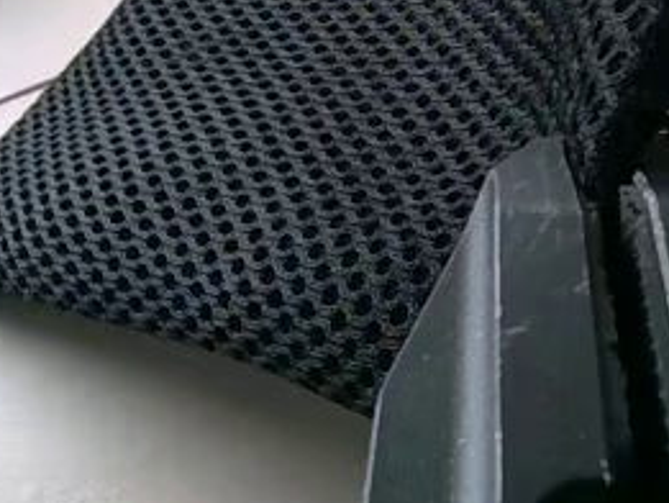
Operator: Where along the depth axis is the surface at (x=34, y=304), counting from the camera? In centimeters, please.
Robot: Somewhere near 17.4 cm.
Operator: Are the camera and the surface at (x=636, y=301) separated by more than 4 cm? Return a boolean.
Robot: true
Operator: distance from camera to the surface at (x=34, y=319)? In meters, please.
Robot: Looks like 0.172 m.
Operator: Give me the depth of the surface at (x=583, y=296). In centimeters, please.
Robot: Looks like 6.7 cm.
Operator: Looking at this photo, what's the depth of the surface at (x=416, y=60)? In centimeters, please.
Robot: Looks like 13.3 cm.
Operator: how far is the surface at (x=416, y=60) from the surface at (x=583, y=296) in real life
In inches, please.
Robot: Roughly 2.8 in in a straight line.
